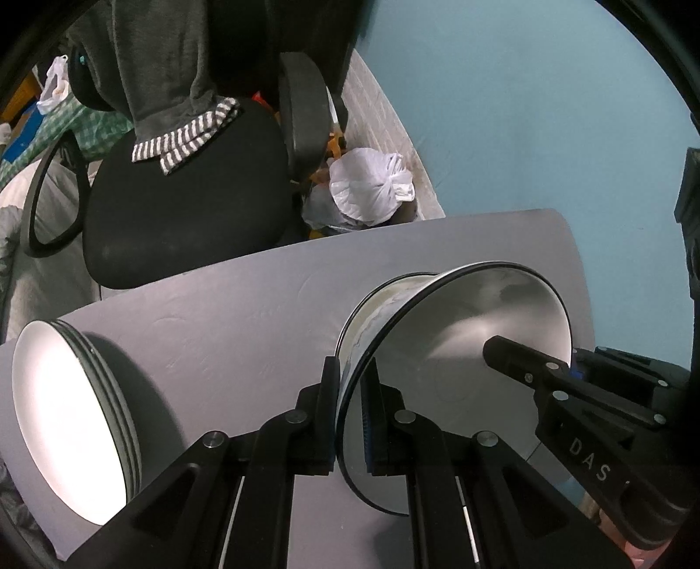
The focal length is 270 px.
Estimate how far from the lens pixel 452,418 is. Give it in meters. 0.128 meters.
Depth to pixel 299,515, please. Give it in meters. 0.160 meters.
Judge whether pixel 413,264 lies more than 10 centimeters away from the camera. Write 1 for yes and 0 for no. 1
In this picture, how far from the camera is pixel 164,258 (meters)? 0.376 meters.
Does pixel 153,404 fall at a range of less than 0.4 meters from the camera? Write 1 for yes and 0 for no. 1
